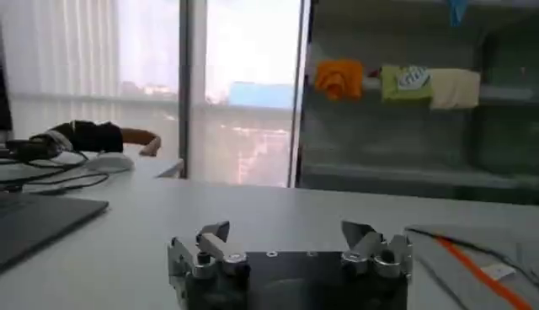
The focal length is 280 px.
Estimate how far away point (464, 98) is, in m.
1.09
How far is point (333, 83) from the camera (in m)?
1.08
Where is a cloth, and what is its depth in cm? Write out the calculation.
Pixel: (339, 73)
Opposite edges: (316, 80), (362, 80)
Size in the image = 362 - 316 = 46 px
Actual size ≈ 18.2 cm
Depth = focal length * actual size / size in the image = 280 * 18.2 / 46 = 110.8 cm
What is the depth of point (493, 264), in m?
0.36
